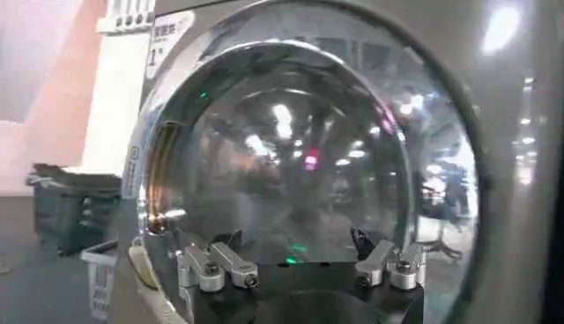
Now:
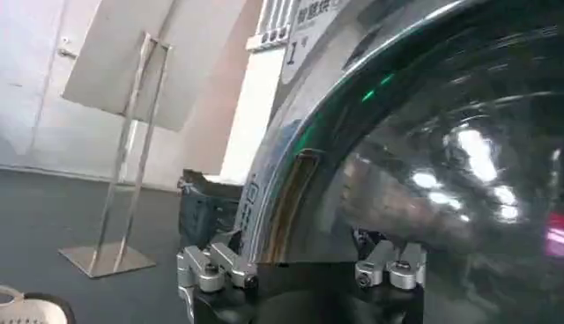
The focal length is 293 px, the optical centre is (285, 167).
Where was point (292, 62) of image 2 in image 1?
[152, 63]
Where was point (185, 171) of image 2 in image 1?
[37, 165]
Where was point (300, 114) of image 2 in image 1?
[162, 99]
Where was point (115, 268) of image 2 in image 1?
out of view
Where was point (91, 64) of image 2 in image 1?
out of view
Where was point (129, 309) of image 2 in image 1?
out of view
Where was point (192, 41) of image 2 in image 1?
[29, 20]
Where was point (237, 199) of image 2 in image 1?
[108, 187]
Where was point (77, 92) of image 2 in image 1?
out of view
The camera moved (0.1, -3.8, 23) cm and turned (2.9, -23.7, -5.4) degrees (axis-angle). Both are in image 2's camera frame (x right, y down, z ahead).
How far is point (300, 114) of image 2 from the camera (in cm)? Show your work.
In image 1: (162, 99)
Lens distortion: small
With the camera's turn undone = (162, 99) rotated by (-2.9, 23.7, 5.4) degrees = (296, 114)
Disparity in x = 296 - 300 = -4 px, too small to triangulate
Depth ~ 30.7 cm
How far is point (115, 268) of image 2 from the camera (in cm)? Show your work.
In image 1: out of view, so can't triangulate
Depth ~ 131.2 cm
